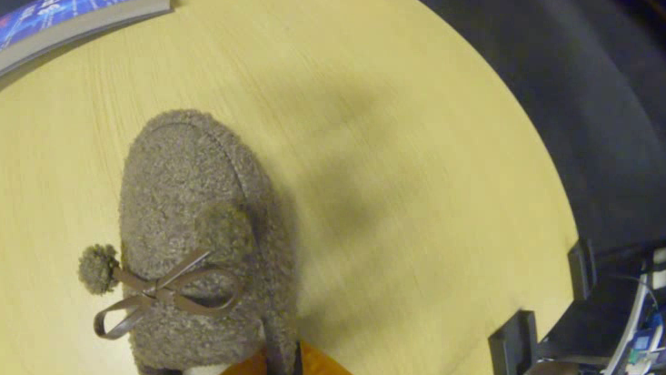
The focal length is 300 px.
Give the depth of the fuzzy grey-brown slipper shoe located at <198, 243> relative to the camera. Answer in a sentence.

The estimated depth of the fuzzy grey-brown slipper shoe located at <198, 243> from the camera is 9.4 cm.

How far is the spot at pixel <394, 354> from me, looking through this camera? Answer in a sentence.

From the look of it, the spot at pixel <394, 354> is 17.8 cm from the camera.

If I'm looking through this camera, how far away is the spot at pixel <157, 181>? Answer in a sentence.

Seen from the camera, the spot at pixel <157, 181> lies at a depth of 10.9 cm.

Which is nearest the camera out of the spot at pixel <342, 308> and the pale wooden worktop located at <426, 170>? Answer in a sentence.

Comparing the spot at pixel <342, 308> with the pale wooden worktop located at <426, 170>, the nearer to the camera is the spot at pixel <342, 308>.

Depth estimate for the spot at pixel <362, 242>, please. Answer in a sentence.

The distance between the lens and the spot at pixel <362, 242> is 20.1 cm.

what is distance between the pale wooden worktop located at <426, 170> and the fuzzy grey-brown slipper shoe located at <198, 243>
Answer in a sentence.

As the crow flies, the pale wooden worktop located at <426, 170> to the fuzzy grey-brown slipper shoe located at <198, 243> is 19.8 cm.

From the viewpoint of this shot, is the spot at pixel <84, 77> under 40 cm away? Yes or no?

yes

